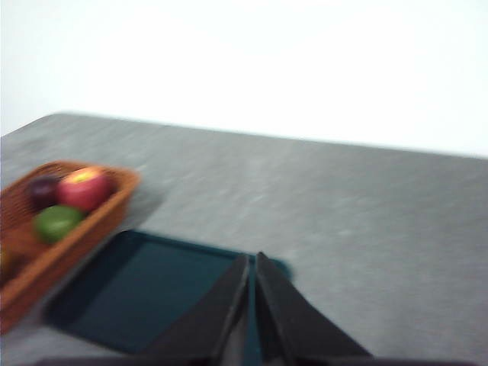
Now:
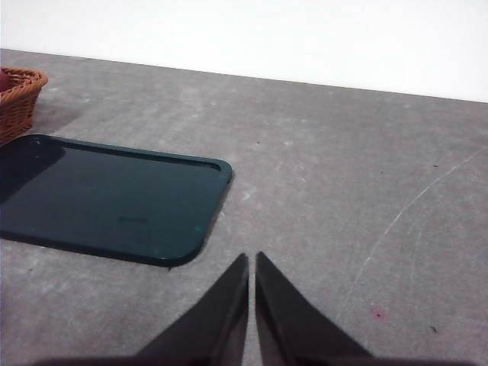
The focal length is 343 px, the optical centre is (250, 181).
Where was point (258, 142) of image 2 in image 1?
[316, 233]
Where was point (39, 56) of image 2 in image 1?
[128, 124]
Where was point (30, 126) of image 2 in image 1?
[126, 216]
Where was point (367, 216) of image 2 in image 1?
[415, 335]
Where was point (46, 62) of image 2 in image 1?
[134, 132]
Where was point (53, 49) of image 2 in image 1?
[139, 118]
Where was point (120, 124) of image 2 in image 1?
[196, 211]
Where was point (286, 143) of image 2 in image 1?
[342, 233]
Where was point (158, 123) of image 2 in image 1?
[227, 208]
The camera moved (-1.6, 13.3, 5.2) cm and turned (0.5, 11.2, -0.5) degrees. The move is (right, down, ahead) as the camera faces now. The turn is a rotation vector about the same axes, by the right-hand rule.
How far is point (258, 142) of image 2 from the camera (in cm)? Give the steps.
In image 1: (316, 233)
Lens distortion: small
Without the rotation = (316, 233) rotated by (-0.5, -11.2, 0.5) degrees = (248, 235)
Disparity in y = 235 - 142 = 93 px
Pixels from centre = 235 - 181 = 54 px
Depth = (focal length * move down - pixels from centre * move ahead) / disparity = (343 * 13.3 - 54 * 5.2) / 93 = (4561.9 - 280.8) / 93 = 4281.1 / 93 = 46.0 cm
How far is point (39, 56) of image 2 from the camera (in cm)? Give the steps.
In image 1: (128, 124)
Lens distortion: small
Without the rotation = (128, 124) rotated by (-0.5, -11.2, 0.5) degrees = (47, 120)
Disparity in y = 120 - 56 = 64 px
Pixels from centre = 120 - 181 = -61 px
Depth = (focal length * move down - pixels from centre * move ahead) / disparity = (343 * 13.3 - (-61) * 5.2) / 64 = (4561.9 - (-317.2)) / 64 = 4879.1 / 64 = 76.2 cm
